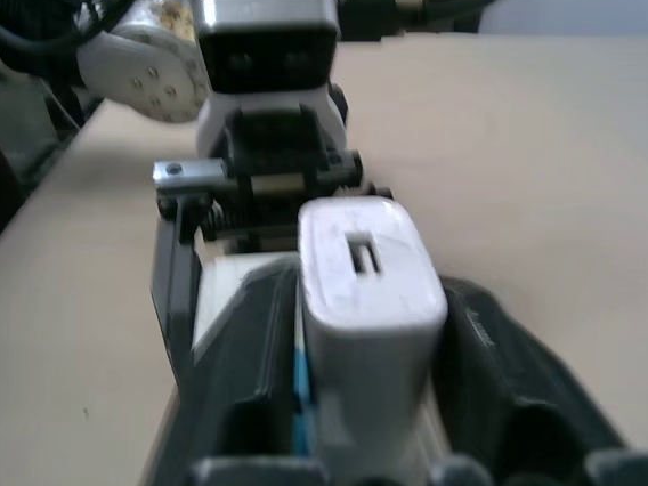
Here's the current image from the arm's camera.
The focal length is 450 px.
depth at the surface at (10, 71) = 23.3 cm.
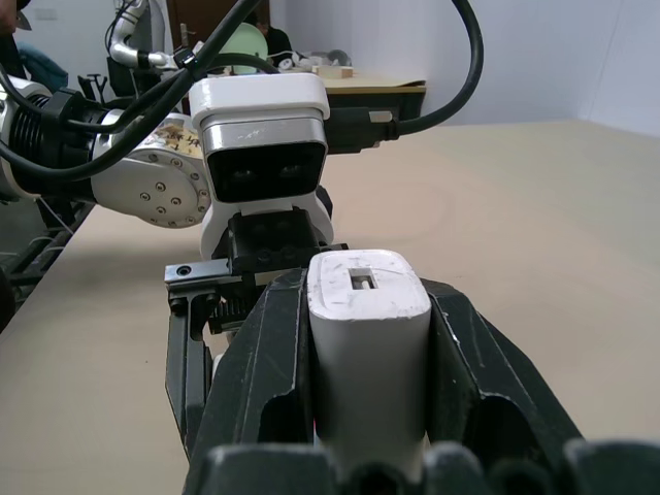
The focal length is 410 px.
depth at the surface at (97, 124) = 21.8 cm.
